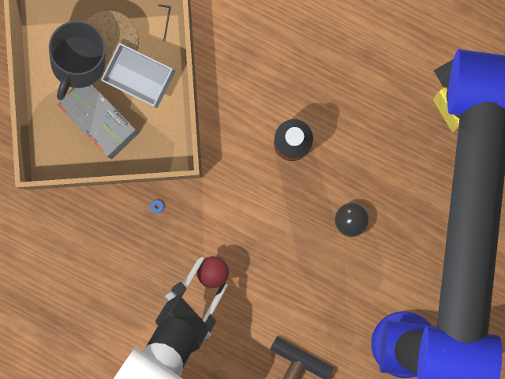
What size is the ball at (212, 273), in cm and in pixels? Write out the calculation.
True size ≈ 5.1 cm
Endpoints: (204, 286), (222, 260)
Size in pixels = √((222 − 204)² + (286 − 260)²) = 32 px
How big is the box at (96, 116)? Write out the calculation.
True size ≈ 12.9 cm
Endpoints: (71, 90), (125, 146)
Size in pixels = √((125 − 71)² + (146 − 90)²) = 78 px
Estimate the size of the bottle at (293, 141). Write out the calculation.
True size ≈ 6.7 cm
Endpoints: (293, 119), (293, 160)
Size in pixels = 160 − 119 = 41 px
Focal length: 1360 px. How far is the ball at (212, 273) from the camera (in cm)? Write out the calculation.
Distance = focal length × true size ÷ size in pixels = 1360 × 5.1 ÷ 32 = 216.7 cm
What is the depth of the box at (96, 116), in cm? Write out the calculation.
Distance = focal length × true size ÷ size in pixels = 1360 × 12.9 ÷ 78 = 224.9 cm
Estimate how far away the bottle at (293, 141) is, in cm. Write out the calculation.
Distance = focal length × true size ÷ size in pixels = 1360 × 6.7 ÷ 41 = 222.2 cm
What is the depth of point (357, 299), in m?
2.319
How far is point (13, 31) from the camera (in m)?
2.246
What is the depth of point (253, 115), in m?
2.330
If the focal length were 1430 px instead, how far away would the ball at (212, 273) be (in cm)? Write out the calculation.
Distance = focal length × true size ÷ size in pixels = 1430 × 5.1 ÷ 32 = 227.9 cm
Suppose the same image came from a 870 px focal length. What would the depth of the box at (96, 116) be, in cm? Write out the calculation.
Distance = focal length × true size ÷ size in pixels = 870 × 12.9 ÷ 78 = 143.9 cm
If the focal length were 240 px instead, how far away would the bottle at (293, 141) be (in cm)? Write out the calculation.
Distance = focal length × true size ÷ size in pixels = 240 × 6.7 ÷ 41 = 39.2 cm
